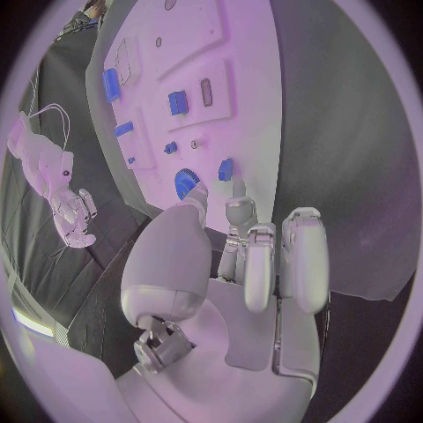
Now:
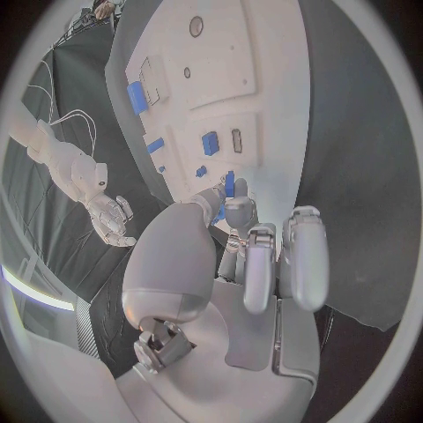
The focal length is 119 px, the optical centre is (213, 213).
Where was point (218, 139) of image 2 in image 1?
[186, 98]
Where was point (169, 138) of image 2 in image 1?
[138, 119]
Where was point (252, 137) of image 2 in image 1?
[222, 83]
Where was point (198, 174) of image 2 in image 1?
[167, 150]
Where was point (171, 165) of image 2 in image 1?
[141, 153]
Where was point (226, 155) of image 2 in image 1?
[195, 114]
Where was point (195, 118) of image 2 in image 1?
[164, 86]
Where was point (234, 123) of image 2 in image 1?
[203, 74]
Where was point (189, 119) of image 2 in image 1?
[158, 90]
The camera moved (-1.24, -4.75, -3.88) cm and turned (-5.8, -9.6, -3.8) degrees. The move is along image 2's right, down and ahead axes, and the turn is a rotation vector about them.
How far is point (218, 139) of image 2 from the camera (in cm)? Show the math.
Match in image 1: (186, 98)
Lens distortion: too large to triangulate
Depth ~ 15.1 cm
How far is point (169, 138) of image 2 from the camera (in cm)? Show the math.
Match in image 1: (138, 119)
Lens distortion: too large to triangulate
Depth ~ 22.0 cm
